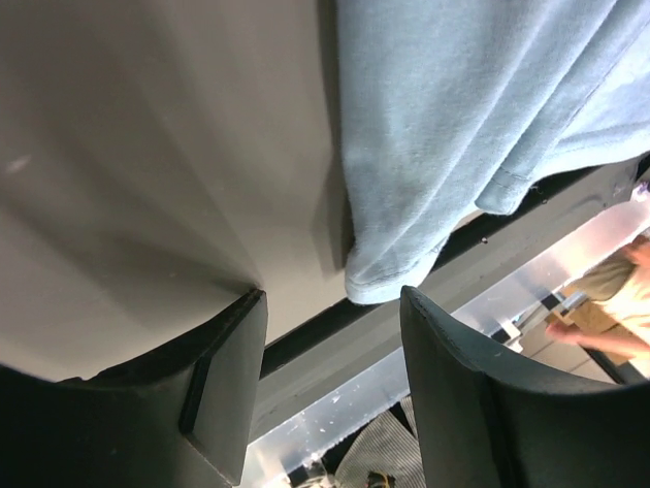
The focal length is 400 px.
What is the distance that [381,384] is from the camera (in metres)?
0.448

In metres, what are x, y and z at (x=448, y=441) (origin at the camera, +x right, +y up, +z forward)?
(0.026, -0.042, 0.085)

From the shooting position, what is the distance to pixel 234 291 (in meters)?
0.141

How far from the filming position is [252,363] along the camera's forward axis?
0.126 m

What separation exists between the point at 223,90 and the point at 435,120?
0.160ft

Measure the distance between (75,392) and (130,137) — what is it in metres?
0.050

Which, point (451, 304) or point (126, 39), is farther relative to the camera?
point (451, 304)

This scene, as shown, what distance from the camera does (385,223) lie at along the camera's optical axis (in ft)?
0.404

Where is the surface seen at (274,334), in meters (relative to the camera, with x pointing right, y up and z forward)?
(-0.024, -0.043, 0.191)

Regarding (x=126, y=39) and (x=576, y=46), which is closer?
(x=126, y=39)

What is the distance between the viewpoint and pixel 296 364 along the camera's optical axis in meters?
0.236

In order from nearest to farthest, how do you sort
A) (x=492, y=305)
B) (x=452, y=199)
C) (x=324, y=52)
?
(x=324, y=52) < (x=452, y=199) < (x=492, y=305)

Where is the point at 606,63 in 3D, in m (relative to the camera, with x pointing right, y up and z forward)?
(0.081, 0.052, 0.114)

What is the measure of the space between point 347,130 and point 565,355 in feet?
12.904

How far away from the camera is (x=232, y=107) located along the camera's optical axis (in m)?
0.084

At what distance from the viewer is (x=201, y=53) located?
0.235 ft

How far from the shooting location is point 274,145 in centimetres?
9.9

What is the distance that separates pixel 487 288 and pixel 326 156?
0.298 meters

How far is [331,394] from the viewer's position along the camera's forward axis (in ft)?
1.113

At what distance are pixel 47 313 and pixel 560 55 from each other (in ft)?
0.482

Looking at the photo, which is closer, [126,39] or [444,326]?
[126,39]

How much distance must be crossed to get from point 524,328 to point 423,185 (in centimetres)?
83.1

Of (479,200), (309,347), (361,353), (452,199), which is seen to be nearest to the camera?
(452,199)
